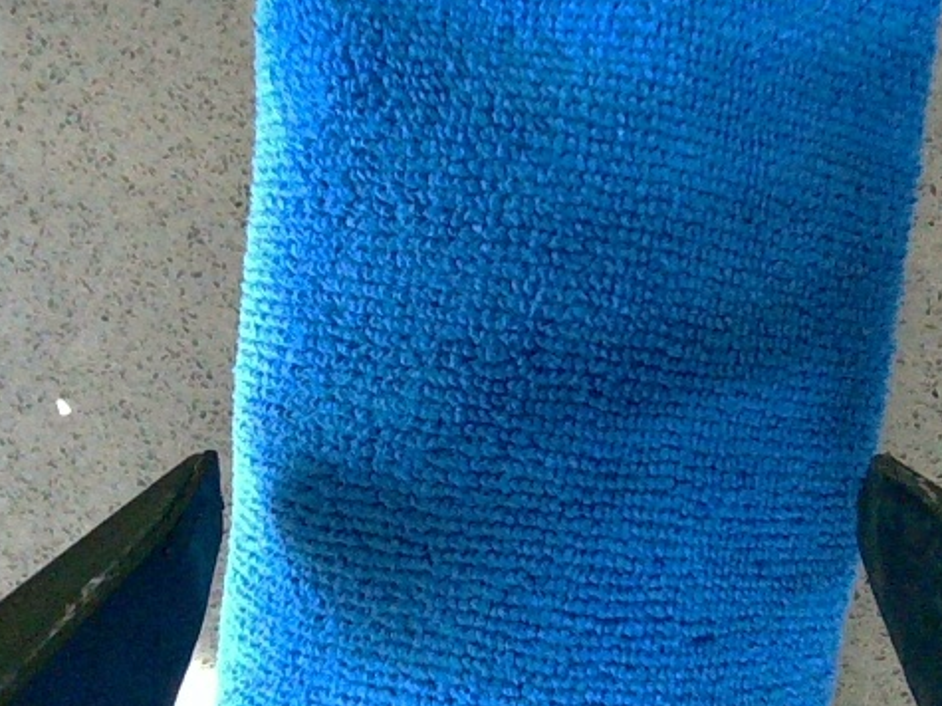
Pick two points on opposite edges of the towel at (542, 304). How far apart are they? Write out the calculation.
Real size ≈ 8.6 cm
Endpoints: (245, 285), (892, 327)
Size in pixels = √((892 − 245)² + (327 − 285)²) = 648 px
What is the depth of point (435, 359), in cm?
9.1
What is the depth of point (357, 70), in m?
0.092
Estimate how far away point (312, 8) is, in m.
0.092
